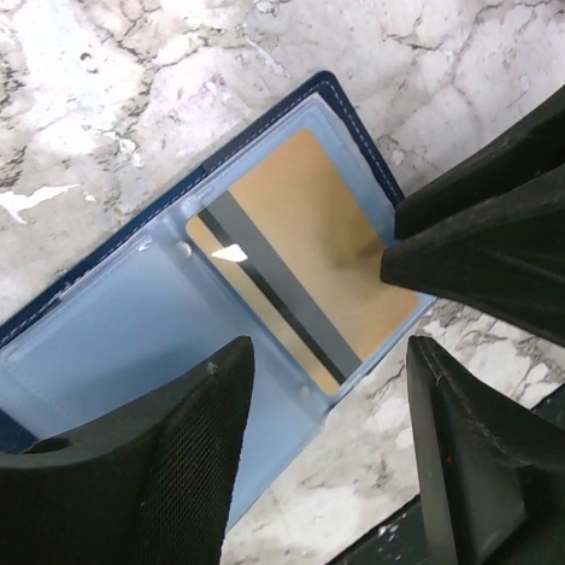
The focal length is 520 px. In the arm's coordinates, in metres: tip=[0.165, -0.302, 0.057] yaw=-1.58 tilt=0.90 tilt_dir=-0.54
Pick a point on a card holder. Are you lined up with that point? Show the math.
Card holder: pixel (246, 257)
Spot straight below the gripper: (271, 322)
Error right in the picture: about -0.008 m
Error up in the picture: about 0.024 m
Picture right, in the arm's axes = (cos(yaw), sin(yaw)) = (cos(-1.58), sin(-1.58)) = (-0.009, -1.000)
Picture up, in the arm's axes = (-sin(yaw), cos(yaw)) = (1.000, -0.009)
Move = error right * picture right + error up * picture up = -0.008 * (-0.009, -1.000) + 0.024 * (1.000, -0.009) = (0.024, 0.008) m
New position = tip + move = (0.165, -0.302) + (0.024, 0.008) = (0.189, -0.294) m
Length of the move = sqrt(0.024^2 + 0.008^2) = 0.025 m
Lined up (within 0.02 m)? 0.025 >= 0.02, so no
